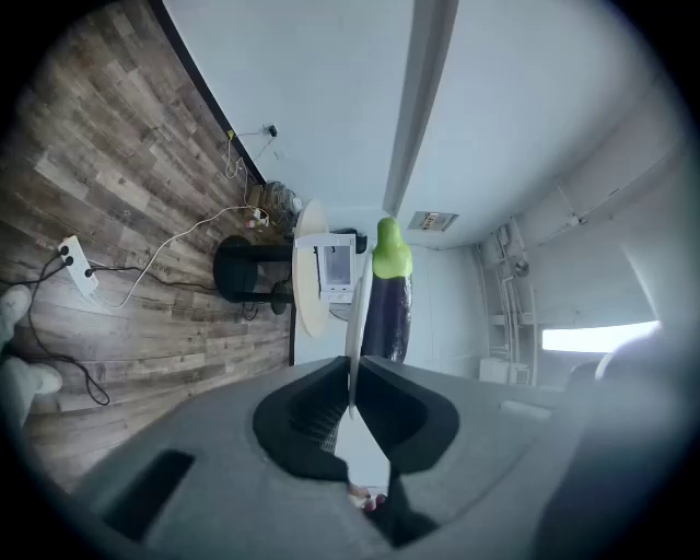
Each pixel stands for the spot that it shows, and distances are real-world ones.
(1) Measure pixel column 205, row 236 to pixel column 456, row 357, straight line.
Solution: About 334.2 centimeters
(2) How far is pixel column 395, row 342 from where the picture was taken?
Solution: About 12.2 centimeters
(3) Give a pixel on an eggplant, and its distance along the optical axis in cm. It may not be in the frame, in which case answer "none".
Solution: column 385, row 300, 11.8 centimeters
